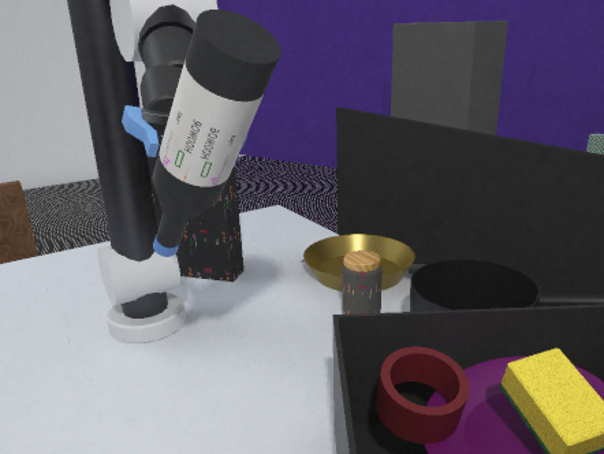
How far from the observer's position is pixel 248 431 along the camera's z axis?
70.8 centimetres

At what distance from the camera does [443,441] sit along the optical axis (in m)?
0.563

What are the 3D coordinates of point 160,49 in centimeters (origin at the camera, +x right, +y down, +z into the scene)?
(-16.3, -20.4, 63.5)

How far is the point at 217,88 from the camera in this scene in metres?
0.468

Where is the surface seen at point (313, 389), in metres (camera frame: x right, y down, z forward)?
(0.018, 0.242, 0.787)

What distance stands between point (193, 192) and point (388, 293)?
23.99 inches

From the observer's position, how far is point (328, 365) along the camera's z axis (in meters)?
0.841

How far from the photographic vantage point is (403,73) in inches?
107.83

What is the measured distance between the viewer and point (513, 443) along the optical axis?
54.1cm

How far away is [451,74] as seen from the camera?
8.104 ft

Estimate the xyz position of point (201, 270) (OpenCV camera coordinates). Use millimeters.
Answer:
(-215, 93, 1154)

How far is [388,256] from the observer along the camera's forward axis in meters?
1.213

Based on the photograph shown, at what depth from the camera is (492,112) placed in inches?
99.09
